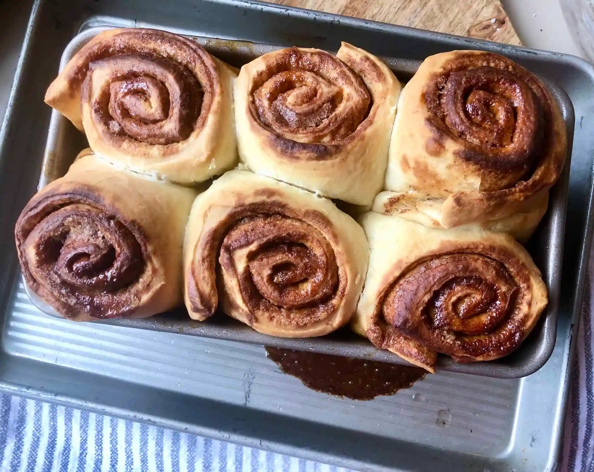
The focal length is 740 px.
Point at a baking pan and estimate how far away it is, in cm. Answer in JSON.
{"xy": [343, 338], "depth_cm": 40.2}
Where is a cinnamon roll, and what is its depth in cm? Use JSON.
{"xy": [445, 292], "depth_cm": 37.5}
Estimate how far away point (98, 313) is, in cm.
38.3
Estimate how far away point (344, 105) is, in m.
0.379
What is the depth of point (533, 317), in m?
0.376
